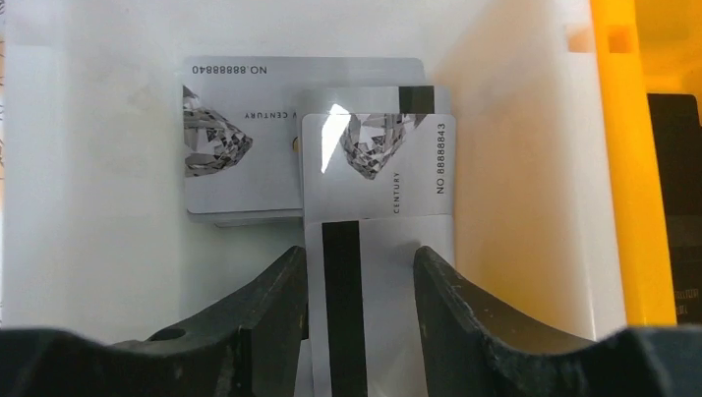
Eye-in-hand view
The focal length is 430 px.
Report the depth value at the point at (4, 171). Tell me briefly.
About 146 mm from the camera.
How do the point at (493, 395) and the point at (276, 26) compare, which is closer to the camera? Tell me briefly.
The closer one is the point at (493, 395).
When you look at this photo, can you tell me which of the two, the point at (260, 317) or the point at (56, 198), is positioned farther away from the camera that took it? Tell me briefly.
The point at (56, 198) is the farther one.
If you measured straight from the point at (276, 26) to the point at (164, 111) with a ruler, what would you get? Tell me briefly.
The distance is about 53 mm.
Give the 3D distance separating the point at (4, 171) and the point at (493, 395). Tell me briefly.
approx 167 mm
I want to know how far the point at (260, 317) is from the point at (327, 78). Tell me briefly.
Best guess: 93 mm.
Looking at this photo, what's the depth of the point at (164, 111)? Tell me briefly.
156 mm, roughly.
